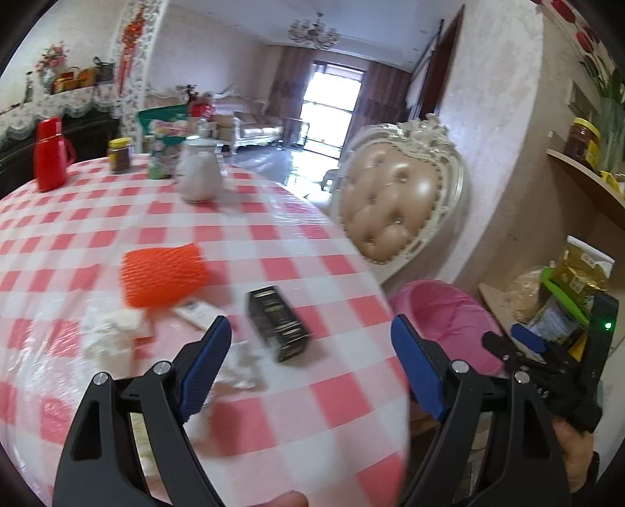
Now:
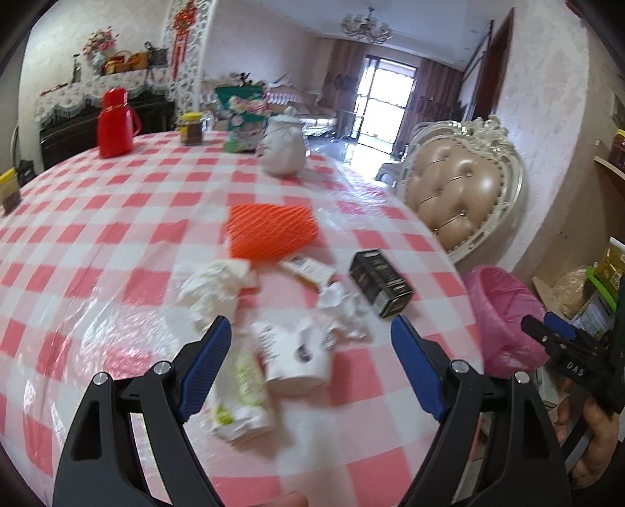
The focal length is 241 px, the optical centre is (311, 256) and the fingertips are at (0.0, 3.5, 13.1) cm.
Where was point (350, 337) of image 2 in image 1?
[238, 387]
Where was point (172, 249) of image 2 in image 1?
[85, 298]
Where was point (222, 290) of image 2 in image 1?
[114, 345]
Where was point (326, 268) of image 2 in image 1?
[218, 311]
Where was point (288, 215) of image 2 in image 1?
[176, 258]
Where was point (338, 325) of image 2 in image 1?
[222, 378]
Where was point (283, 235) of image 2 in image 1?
[171, 281]
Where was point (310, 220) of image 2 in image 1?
[200, 261]
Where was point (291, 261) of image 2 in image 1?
[184, 307]
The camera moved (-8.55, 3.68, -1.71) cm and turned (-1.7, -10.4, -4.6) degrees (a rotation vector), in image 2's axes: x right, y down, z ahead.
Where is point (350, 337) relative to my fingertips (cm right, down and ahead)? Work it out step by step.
Same point in image 1: (238, 387)
Lens distortion: too large to triangulate
Depth by eye ≈ 24.3 cm
Right of the camera ≈ 4.2 cm
Down from the camera ≈ 8.6 cm
From the fingertips = (right, down, depth) − fingertips = (4.2, 8.6, 24.3) − (0.0, 3.5, 13.1) = (4.2, 5.1, 11.2) cm
Is that point where the fingertips would close? no
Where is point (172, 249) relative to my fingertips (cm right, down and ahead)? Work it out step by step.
Same point in image 1: (85, 298)
Lens distortion: too large to triangulate
Depth by eye ≈ 30.0 cm
Right of the camera ≈ -19.7 cm
Down from the camera ≈ -0.9 cm
From the fingertips = (right, down, depth) − fingertips = (-19.7, -0.9, 30.0) − (0.0, 3.5, 13.1) = (-19.7, -4.4, 16.9) cm
Is that point where the fingertips would close? no
